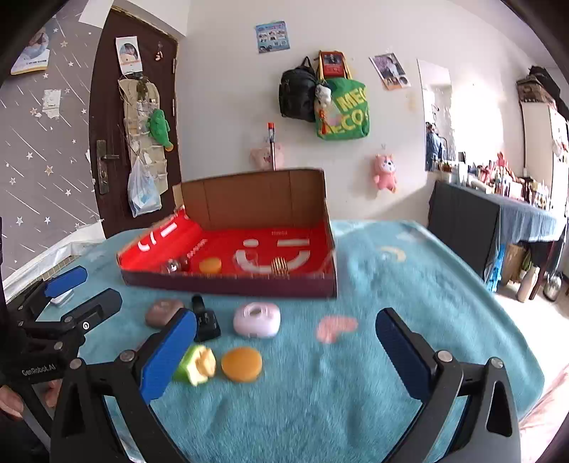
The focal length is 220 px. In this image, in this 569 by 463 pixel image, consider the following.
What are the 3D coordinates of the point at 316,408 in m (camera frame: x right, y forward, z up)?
(0.025, 0.140, -0.130)

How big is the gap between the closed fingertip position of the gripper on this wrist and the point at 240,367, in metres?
0.088

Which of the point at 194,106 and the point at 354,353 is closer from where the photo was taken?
the point at 354,353

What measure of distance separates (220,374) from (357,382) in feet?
0.412

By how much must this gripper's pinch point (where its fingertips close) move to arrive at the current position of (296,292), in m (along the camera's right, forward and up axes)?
(0.013, 0.141, -0.021)

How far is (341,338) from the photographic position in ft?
0.686

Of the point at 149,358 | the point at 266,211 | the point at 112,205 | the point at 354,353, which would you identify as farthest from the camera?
the point at 112,205

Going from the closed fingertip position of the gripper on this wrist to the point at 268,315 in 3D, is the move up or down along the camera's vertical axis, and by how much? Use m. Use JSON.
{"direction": "down", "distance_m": 0.036}

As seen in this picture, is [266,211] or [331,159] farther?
[331,159]

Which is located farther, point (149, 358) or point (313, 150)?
point (313, 150)

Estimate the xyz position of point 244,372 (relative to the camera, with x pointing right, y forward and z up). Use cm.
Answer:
(-3.5, 16.3, -10.7)

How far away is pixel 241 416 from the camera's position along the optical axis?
13.5cm

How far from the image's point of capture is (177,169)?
135.5 centimetres

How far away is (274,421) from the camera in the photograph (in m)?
0.131

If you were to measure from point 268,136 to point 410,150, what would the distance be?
37.79 inches

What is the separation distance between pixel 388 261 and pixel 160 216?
1.321 meters

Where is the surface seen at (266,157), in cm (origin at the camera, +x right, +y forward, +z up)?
(-11.1, 123.8, 54.4)

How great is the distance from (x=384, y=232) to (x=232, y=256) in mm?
343

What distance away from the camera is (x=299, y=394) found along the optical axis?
15.4 cm

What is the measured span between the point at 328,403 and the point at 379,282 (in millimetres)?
199

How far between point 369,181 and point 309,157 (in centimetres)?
42.2

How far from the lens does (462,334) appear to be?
0.171 meters

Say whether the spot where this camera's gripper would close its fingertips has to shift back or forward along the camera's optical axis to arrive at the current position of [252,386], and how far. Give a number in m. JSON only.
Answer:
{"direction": "forward", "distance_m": 0.034}

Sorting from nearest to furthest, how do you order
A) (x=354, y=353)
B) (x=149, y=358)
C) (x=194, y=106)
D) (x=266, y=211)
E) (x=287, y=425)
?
(x=149, y=358), (x=287, y=425), (x=354, y=353), (x=266, y=211), (x=194, y=106)

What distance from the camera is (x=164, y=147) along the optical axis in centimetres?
112.6

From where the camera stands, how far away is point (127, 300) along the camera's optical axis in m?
0.279

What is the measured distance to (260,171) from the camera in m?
0.461
